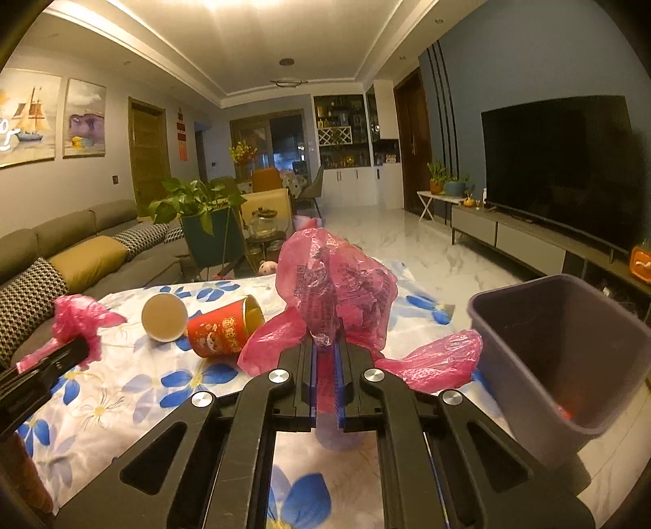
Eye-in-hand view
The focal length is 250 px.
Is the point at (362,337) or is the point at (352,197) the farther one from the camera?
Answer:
the point at (352,197)
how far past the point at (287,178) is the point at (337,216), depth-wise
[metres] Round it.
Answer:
about 0.7 m
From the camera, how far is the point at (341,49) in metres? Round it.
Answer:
about 2.6 m
